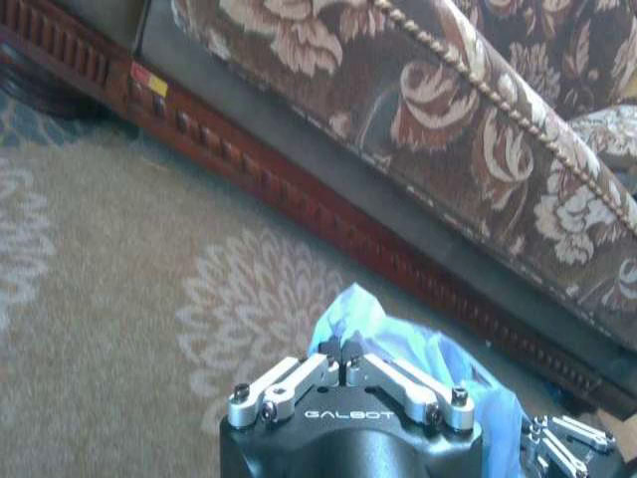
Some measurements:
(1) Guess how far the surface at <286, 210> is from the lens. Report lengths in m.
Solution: Around 0.646 m
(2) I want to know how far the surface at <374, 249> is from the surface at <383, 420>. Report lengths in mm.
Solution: Around 590 mm
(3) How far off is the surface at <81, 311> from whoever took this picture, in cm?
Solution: Around 41.8 cm
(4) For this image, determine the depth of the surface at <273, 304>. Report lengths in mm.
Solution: Around 622 mm
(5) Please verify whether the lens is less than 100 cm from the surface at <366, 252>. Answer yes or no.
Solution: Yes
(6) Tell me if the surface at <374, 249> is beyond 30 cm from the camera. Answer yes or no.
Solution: Yes
